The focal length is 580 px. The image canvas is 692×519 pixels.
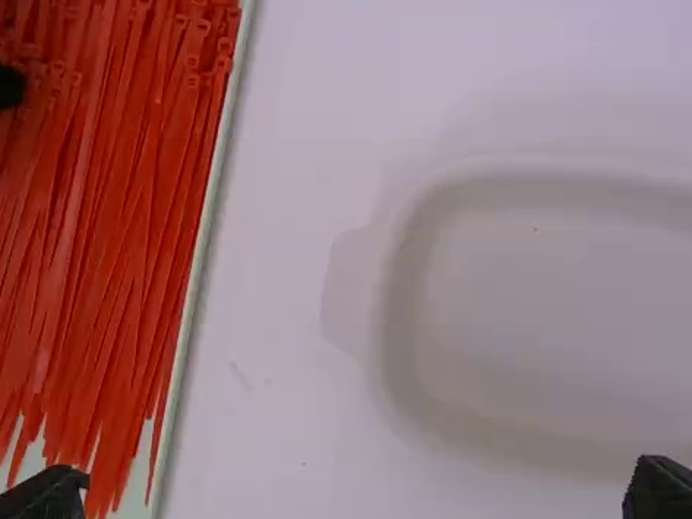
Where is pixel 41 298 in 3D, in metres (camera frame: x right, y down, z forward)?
(-0.180, 0.024, 0.340)

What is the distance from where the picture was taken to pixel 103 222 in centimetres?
33.8

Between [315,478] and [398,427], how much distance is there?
5.4 centimetres

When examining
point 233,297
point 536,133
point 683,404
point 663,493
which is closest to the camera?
point 663,493

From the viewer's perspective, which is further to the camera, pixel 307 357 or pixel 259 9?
pixel 259 9

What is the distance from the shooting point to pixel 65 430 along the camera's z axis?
336mm

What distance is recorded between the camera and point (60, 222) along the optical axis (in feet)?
1.122

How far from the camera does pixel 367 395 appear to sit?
0.995 ft

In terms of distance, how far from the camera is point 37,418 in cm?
34.1

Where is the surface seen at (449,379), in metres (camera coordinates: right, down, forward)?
(0.054, 0.062, 0.294)

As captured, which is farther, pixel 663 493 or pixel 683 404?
pixel 683 404

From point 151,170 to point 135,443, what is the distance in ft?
0.517

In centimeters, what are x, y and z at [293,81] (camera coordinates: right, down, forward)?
(-3.0, -10.1, 33.1)

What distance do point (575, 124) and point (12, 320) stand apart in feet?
1.120

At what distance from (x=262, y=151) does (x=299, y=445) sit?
16.6 cm

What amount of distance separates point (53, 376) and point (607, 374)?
30.7 centimetres

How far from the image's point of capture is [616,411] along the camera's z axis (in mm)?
274

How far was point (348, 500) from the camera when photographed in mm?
299

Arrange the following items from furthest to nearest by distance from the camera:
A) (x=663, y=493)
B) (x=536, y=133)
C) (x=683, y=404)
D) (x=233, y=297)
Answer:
(x=233, y=297) → (x=536, y=133) → (x=683, y=404) → (x=663, y=493)

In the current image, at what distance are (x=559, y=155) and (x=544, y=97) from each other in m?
0.032

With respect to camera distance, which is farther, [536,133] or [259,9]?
[259,9]

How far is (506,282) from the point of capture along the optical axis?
0.959ft

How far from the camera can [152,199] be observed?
33.2 centimetres
